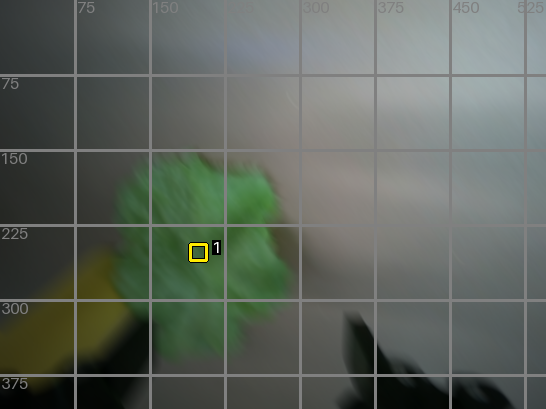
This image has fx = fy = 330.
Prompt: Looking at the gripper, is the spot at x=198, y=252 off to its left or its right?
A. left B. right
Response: A. left

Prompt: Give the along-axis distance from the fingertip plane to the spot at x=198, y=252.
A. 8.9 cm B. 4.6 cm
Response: B. 4.6 cm

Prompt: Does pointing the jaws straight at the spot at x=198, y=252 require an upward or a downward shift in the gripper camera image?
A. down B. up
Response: B. up

